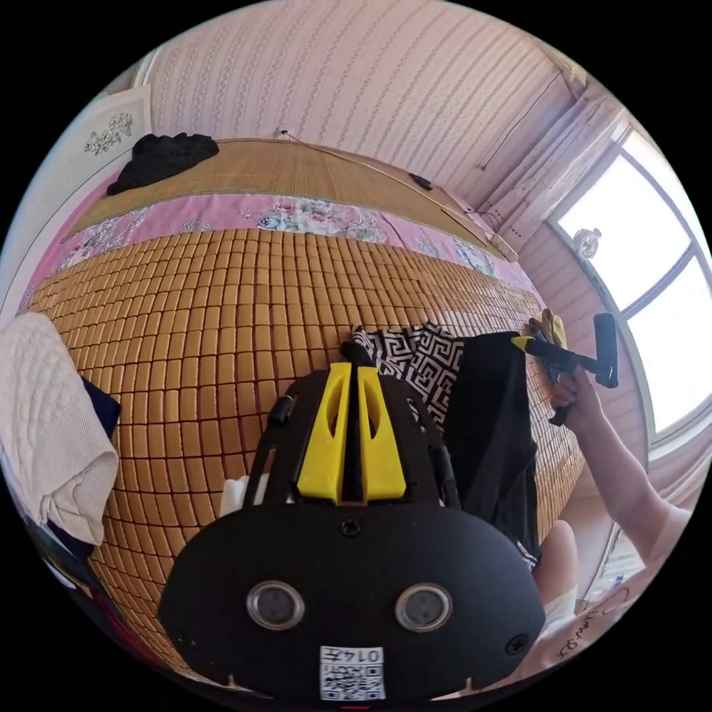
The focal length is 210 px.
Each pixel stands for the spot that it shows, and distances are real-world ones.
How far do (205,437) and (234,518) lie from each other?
0.196 meters

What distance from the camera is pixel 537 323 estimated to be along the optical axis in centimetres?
58.9

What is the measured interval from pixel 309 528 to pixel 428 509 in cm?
3.3

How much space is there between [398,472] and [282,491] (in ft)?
0.130

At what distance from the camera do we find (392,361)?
308 mm

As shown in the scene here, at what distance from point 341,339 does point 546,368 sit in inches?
28.96

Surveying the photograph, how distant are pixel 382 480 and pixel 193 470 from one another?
226 millimetres

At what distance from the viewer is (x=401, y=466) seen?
0.068 metres

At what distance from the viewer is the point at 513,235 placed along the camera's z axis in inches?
49.22

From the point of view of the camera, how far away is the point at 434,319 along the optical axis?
405mm

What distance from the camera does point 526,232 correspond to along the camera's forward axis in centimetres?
115.9

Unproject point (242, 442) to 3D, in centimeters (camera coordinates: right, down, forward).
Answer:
(-12.9, 8.5, 19.7)

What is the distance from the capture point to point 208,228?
30.0 cm

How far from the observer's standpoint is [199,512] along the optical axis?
0.148 metres

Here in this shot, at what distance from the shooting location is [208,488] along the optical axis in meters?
0.162

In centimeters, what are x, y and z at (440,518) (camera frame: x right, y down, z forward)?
(2.3, 4.3, 4.7)

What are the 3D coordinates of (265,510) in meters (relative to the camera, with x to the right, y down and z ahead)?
(-0.027, 0.042, 0.048)
